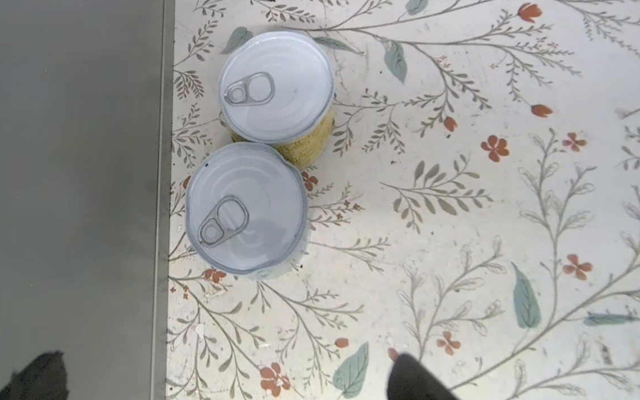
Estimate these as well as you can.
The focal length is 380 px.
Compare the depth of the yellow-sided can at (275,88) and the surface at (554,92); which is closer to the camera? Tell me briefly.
That would be the yellow-sided can at (275,88).
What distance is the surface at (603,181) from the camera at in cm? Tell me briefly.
About 28.9 cm.
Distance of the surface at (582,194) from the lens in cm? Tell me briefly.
28.8 cm or so.
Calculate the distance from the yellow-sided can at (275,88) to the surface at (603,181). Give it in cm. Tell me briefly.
Around 21.3 cm.
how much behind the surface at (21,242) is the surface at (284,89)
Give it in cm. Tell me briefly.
11.1 cm more distance.
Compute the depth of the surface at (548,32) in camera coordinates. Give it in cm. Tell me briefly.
31.3 cm from the camera.
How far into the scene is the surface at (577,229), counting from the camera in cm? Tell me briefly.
Depth: 28.4 cm.
